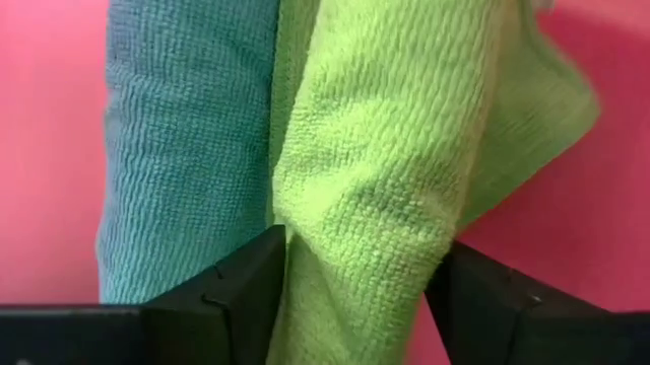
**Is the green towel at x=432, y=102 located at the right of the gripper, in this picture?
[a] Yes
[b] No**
a

